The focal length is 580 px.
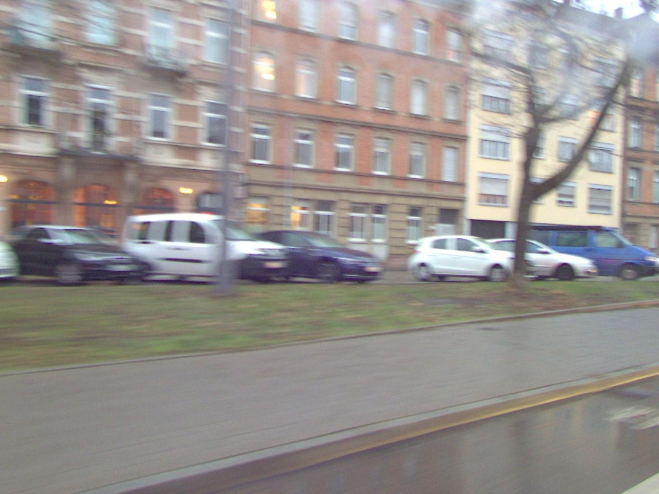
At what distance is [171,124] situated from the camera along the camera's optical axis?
2571 cm

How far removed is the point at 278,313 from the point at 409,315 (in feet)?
7.67

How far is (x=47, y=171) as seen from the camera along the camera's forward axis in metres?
23.2

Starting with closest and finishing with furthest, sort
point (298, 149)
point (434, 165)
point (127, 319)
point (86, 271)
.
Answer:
point (127, 319), point (86, 271), point (298, 149), point (434, 165)

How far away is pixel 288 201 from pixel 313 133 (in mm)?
3808

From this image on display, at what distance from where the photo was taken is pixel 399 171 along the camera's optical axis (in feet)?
104

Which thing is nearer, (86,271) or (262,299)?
(262,299)

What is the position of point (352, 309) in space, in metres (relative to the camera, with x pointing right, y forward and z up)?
(0.39, 10.36, -1.08)

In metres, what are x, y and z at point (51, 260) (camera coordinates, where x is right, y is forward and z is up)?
(-6.54, 13.13, -0.31)

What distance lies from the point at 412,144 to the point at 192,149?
41.3 feet

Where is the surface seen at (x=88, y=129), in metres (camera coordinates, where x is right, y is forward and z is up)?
(-10.09, 23.57, 4.75)

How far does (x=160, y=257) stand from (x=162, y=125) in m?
14.6

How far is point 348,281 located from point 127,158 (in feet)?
44.8

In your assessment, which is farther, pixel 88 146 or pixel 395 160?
pixel 395 160

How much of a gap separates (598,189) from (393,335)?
3542 centimetres

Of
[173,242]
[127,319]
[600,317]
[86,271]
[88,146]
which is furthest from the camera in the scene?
[88,146]

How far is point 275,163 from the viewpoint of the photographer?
28.1 m

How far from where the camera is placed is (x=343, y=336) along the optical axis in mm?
8279

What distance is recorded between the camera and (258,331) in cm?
804

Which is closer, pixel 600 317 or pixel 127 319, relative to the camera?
pixel 127 319

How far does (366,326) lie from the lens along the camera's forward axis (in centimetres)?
894

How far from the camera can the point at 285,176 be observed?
2844cm

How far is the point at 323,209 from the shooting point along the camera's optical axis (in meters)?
35.0
